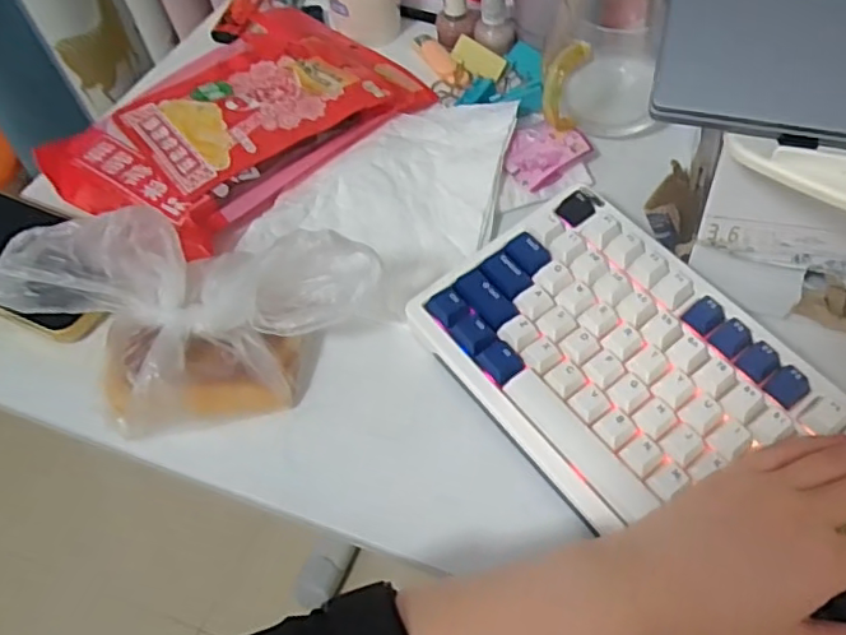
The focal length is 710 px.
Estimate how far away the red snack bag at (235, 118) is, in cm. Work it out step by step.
Opposite edges: (37, 161), (435, 98)
Actual span ≈ 28.6 cm
Span in pixels = √((435 - 37)² + (161 - 98)²) = 403 px
Distance = focal length · actual span / span in pixels = 710 · 28.6 / 403 = 50.4 cm
